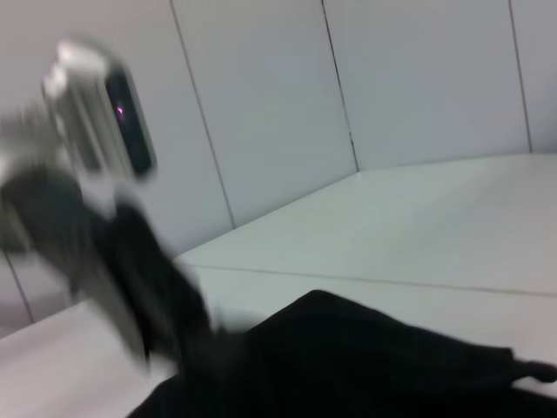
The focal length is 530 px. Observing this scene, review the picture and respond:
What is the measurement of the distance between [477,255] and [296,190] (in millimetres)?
624

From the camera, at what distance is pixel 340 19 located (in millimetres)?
1203

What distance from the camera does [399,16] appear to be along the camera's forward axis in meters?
1.114

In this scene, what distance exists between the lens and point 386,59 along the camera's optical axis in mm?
1163

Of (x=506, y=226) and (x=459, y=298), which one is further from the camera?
(x=506, y=226)

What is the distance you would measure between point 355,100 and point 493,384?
0.993 meters

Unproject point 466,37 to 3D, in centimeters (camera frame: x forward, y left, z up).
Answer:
(103.4, -35.6, 33.5)

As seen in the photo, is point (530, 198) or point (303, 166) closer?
point (530, 198)

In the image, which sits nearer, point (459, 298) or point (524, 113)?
point (459, 298)

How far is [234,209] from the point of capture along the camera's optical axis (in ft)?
3.467

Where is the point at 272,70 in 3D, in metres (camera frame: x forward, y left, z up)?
(1.122, 0.023, 0.298)

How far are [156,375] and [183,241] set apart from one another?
504 millimetres

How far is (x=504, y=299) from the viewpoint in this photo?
46.6 centimetres

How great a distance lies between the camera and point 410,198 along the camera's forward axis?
0.924 metres

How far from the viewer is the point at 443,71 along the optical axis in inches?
42.88

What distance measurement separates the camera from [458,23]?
3.394ft

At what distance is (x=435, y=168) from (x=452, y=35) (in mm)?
268
